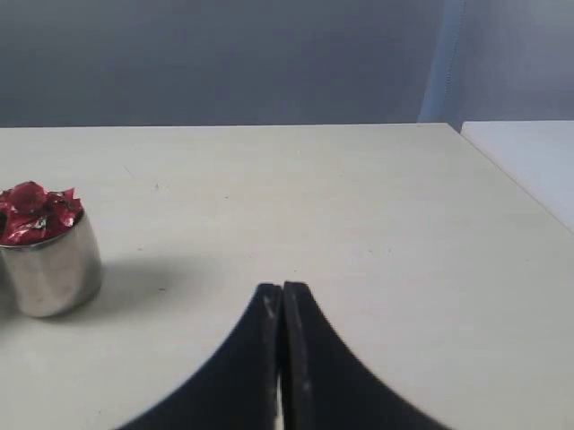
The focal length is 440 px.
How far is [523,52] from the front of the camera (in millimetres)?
752

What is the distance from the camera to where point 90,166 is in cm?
54.7

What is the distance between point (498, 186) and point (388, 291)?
244mm

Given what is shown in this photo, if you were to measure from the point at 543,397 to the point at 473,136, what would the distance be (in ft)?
1.407

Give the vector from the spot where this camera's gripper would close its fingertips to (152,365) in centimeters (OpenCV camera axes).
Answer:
(-9.3, 8.8, 19.2)

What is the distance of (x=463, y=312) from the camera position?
0.362 m

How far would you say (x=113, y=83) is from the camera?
0.770m

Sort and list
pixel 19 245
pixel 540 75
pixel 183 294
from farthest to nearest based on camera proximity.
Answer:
pixel 540 75
pixel 183 294
pixel 19 245

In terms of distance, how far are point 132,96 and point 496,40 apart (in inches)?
25.48

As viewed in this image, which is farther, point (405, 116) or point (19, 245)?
point (405, 116)

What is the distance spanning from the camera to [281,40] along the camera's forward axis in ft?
2.542

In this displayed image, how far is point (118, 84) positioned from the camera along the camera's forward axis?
0.773 m

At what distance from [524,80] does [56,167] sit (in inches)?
29.18

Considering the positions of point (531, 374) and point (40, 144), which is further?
point (40, 144)

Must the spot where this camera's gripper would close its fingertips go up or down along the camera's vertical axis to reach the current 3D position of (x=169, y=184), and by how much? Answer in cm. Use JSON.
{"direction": "up", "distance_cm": 4.5}

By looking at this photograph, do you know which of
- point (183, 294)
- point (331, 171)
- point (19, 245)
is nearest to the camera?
point (19, 245)

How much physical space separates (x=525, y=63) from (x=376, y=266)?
55.7 centimetres

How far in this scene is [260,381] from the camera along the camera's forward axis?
0.236 ft

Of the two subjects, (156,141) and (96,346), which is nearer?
(96,346)

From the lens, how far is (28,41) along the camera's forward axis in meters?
0.723

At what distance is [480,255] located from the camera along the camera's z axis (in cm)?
42.3

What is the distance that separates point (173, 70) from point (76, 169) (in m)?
0.305

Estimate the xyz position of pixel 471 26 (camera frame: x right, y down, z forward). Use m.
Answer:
(0.338, -0.308, 0.813)

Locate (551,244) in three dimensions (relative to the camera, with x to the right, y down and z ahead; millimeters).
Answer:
(263, 48, 442)

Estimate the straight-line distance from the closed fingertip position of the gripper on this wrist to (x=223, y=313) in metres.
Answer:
0.248

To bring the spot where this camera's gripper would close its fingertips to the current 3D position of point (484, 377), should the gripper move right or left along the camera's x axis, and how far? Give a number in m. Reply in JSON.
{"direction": "right", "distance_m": 0.140}

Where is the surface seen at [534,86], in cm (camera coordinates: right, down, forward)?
(42.2, -18.5, 75.5)
